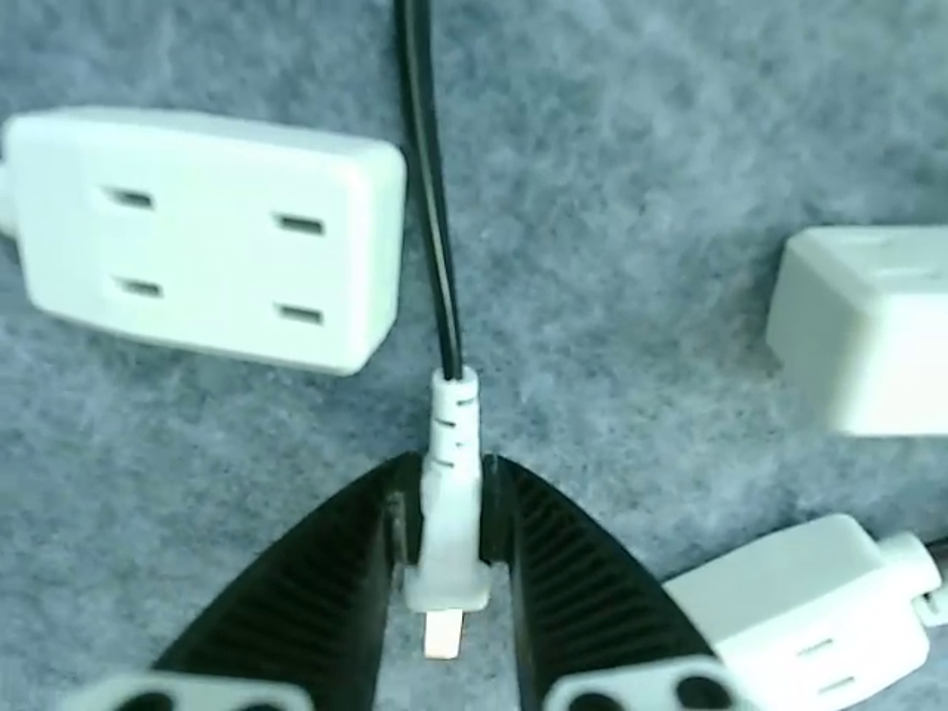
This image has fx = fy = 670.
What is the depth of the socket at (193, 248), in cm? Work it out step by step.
Physical span ≈ 3.3 cm
Opposite edges: (179, 347), (214, 116)
Span in the image = √((214 - 179)² + (347 - 116)²) = 234 px
Depth = focal length · physical span / span in the image = 670 · 3.3 / 234 = 9.4 cm
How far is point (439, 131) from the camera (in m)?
0.10
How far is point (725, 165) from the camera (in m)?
0.10
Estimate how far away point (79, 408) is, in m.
0.12
